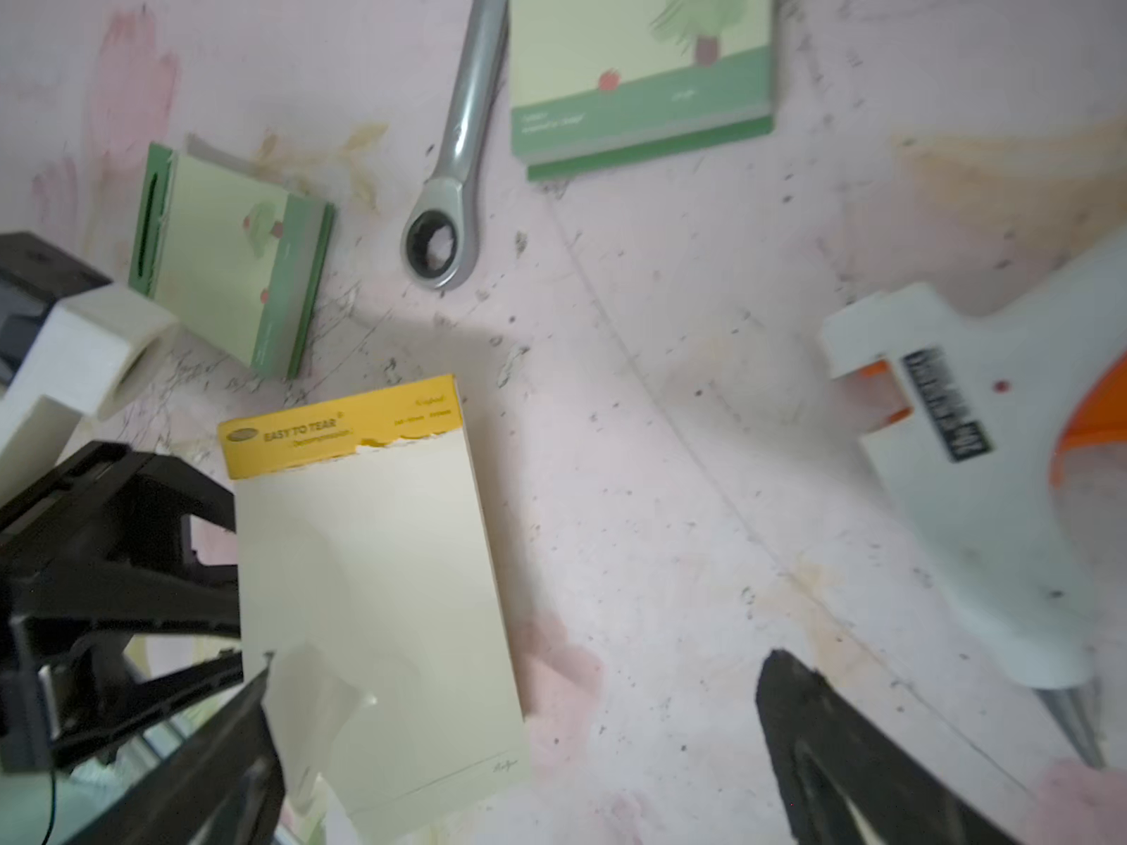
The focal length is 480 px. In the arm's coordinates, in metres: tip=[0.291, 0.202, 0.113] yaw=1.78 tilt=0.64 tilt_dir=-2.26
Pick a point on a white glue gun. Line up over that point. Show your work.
White glue gun: pixel (996, 477)
Going straight down, the gripper lands at: (633, 560)
Gap right in the picture ≈ 0.098 m
Gap up in the picture ≈ 0.038 m
Picture right, in the arm's axes = (cos(yaw), sin(yaw)) = (cos(1.78), sin(1.78)) = (-0.208, 0.978)
Picture up, in the arm's axes = (-sin(yaw), cos(yaw)) = (-0.978, -0.208)
Move = gap right × picture right + gap up × picture up = 0.098 × (-0.208, 0.978) + 0.038 × (-0.978, -0.208) = (-0.058, 0.088) m
Target = tip + move = (0.291, 0.202) + (-0.058, 0.088) = (0.233, 0.290) m
Distance to move = √((-0.058)² + 0.088²) = 0.105 m
Lined up before the move (within 0.02 m)? 0.105 ≥ 0.02, so no
